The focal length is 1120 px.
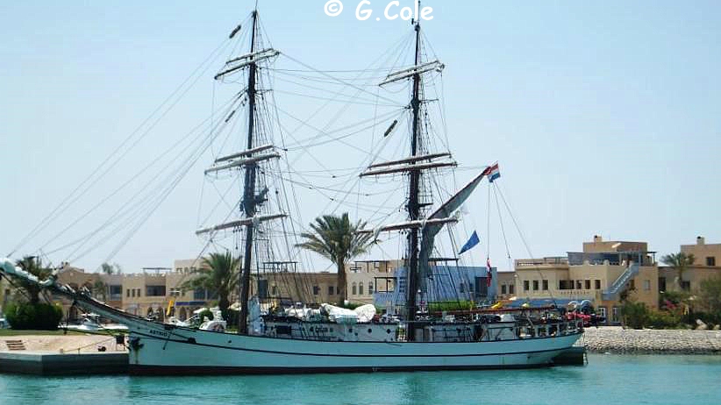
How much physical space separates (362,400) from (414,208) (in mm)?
21901

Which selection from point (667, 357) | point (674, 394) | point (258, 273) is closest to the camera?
point (674, 394)

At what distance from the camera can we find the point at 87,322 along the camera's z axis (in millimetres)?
58939

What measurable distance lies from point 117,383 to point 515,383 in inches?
795

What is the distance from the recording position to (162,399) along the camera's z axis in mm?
48563

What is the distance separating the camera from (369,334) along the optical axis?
63672 millimetres

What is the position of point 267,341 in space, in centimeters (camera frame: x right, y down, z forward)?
(-498, 749, 6014)

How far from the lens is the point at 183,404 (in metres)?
46.7

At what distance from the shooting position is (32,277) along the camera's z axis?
56.1 m

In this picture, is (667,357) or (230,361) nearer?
(230,361)

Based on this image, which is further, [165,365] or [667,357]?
[667,357]

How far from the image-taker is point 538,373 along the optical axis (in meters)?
65.3

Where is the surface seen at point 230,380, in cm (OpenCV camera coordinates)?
(-663, 904, 5685)

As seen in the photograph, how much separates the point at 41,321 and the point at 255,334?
17.1 m

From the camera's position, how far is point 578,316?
79030 millimetres

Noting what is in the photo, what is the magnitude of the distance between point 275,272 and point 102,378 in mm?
12100

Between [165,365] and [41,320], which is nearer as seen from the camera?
[165,365]

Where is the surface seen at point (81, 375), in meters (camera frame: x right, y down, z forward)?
(-14.49, 8.99, 58.07)

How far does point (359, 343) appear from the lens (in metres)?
62.7

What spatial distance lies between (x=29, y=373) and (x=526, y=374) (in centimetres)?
2729

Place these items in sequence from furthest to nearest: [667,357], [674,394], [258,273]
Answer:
[667,357], [258,273], [674,394]

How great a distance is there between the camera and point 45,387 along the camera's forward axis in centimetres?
5217

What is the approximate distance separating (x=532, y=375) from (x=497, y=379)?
11.7 ft
